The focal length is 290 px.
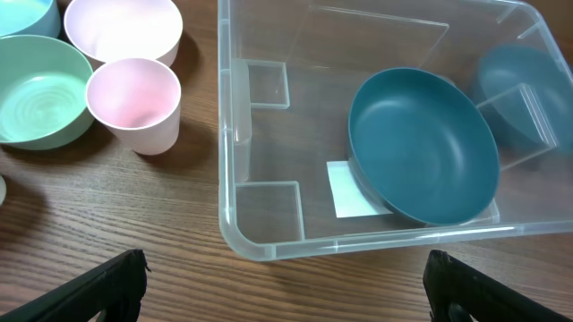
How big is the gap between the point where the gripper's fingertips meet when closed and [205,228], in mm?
226

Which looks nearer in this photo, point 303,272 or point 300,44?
point 303,272

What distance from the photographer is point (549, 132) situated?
34.4cm

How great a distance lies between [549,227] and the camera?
0.799 feet

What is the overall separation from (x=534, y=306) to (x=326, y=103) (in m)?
0.351

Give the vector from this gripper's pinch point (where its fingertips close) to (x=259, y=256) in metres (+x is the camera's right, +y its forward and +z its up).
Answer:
(-0.017, 0.093, -0.028)

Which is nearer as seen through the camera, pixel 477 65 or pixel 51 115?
pixel 51 115

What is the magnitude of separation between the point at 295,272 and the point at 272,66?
0.264 meters

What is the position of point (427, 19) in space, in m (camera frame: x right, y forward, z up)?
(0.168, 0.346, 0.171)

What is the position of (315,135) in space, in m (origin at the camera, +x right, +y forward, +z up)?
(0.036, 0.371, 0.034)

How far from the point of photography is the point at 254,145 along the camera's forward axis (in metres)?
0.349

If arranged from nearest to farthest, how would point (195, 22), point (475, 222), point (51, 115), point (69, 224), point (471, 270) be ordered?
point (471, 270) → point (69, 224) → point (51, 115) → point (475, 222) → point (195, 22)

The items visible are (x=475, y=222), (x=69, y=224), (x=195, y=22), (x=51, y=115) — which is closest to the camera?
(x=69, y=224)

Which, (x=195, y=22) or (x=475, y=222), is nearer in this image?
(x=475, y=222)

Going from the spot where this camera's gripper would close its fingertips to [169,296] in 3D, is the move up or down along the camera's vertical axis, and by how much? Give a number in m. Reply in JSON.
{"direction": "down", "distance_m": 0.094}

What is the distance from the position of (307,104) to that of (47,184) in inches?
11.77

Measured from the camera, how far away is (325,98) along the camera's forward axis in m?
0.396

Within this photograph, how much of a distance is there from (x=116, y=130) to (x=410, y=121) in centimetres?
34.6

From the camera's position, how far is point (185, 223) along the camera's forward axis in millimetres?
299

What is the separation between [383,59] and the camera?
1.329 ft

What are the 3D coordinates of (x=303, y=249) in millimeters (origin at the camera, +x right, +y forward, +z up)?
(11, 197, -59)

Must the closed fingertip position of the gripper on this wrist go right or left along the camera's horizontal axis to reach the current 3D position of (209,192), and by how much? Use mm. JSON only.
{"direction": "left", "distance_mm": 83}

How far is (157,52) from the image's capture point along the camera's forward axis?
363mm

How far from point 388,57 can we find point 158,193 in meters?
0.343

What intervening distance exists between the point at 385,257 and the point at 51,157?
374 millimetres

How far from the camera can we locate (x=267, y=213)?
0.322 meters

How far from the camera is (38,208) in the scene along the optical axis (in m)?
0.274
